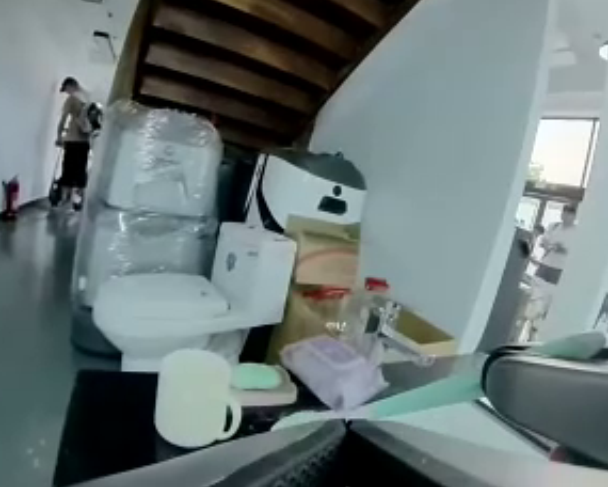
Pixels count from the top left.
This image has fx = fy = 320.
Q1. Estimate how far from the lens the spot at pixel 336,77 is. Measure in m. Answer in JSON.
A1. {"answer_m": 2.13}

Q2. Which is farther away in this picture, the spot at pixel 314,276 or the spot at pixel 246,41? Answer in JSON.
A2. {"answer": "spot at pixel 246,41"}

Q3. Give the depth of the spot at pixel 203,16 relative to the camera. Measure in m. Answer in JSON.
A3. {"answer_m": 1.72}

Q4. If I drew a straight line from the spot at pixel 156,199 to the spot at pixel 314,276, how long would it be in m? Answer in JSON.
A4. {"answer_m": 0.74}

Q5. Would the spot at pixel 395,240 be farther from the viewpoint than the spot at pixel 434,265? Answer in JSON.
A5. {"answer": true}

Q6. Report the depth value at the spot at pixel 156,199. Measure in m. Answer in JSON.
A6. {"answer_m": 1.33}

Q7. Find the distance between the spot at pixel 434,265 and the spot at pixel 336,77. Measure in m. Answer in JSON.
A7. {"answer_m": 1.52}

